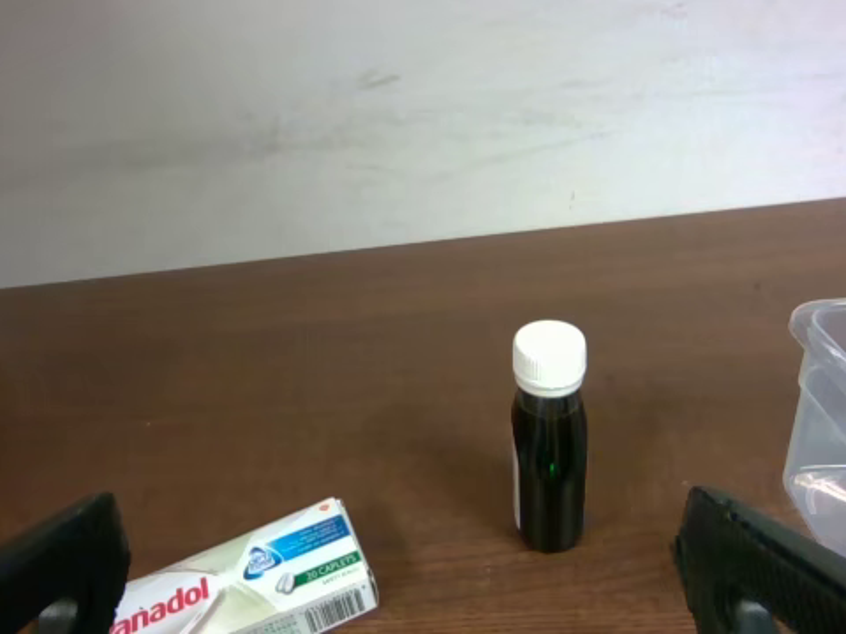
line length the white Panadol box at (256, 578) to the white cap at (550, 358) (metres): 0.161
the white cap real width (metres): 0.029
